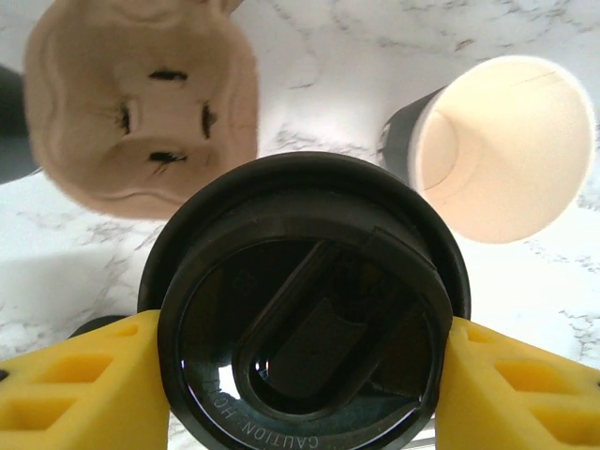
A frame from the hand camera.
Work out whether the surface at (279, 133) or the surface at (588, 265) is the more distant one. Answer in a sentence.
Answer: For the surface at (279, 133) versus the surface at (588, 265), the deeper object is the surface at (588, 265).
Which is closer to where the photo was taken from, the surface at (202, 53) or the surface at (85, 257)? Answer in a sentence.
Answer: Between the surface at (85, 257) and the surface at (202, 53), the nearer to the camera turns out to be the surface at (202, 53).
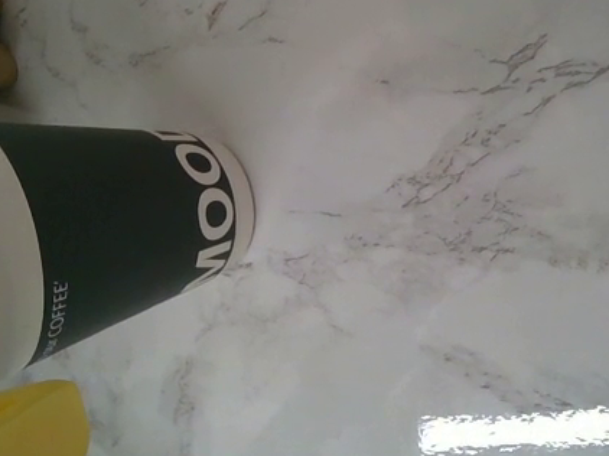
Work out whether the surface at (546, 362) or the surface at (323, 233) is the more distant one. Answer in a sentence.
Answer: For the surface at (546, 362) versus the surface at (323, 233), the deeper object is the surface at (323, 233).
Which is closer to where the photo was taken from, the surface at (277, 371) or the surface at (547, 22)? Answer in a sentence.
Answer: Between the surface at (547, 22) and the surface at (277, 371), the nearer to the camera turns out to be the surface at (547, 22).
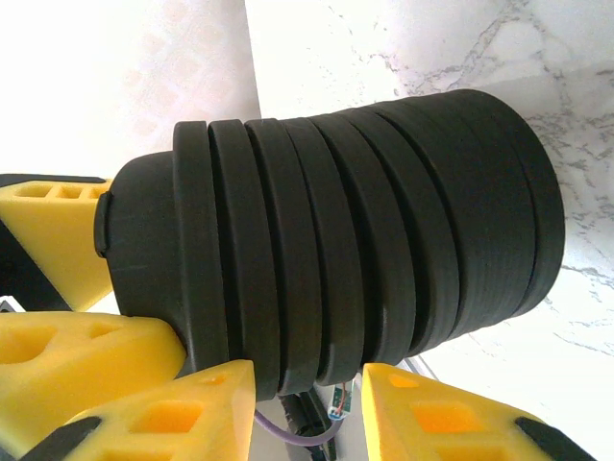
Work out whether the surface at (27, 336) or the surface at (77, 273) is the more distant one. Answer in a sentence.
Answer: For the surface at (27, 336) versus the surface at (77, 273), the deeper object is the surface at (77, 273).
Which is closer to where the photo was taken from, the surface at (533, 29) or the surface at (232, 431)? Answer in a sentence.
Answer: Between the surface at (232, 431) and the surface at (533, 29), the nearer to the camera turns out to be the surface at (232, 431).
